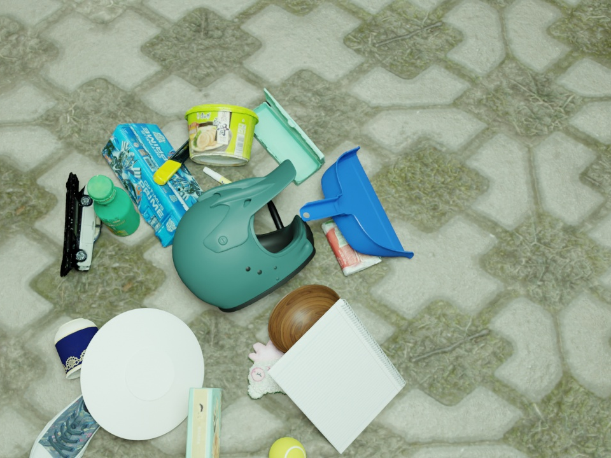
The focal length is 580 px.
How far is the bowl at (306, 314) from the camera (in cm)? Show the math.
Opposite edges: (330, 287), (273, 344)
Actual size ≈ 14.8 cm
Apparent size = √((330 − 273)² + (344 − 287)²) = 81 px
Depth = focal length × actual size ÷ apparent size = 580 × 14.8 ÷ 81 = 106.0 cm
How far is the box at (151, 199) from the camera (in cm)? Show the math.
Opposite edges: (116, 126), (181, 218)
Actual size ≈ 22.7 cm
Apparent size = √((181 − 116)² + (218 − 126)²) = 113 px
Depth = focal length × actual size ÷ apparent size = 580 × 22.7 ÷ 113 = 116.5 cm
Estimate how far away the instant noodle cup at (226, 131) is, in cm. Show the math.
Opposite edges: (186, 120), (258, 120)
Actual size ≈ 14.2 cm
Apparent size = 258 − 186 = 72 px
Depth = focal length × actual size ÷ apparent size = 580 × 14.2 ÷ 72 = 114.4 cm
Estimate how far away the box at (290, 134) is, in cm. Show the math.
Opposite edges: (255, 107), (313, 173)
Actual size ≈ 17.6 cm
Apparent size = √((313 − 255)² + (173 − 107)²) = 88 px
Depth = focal length × actual size ÷ apparent size = 580 × 17.6 ÷ 88 = 116.0 cm
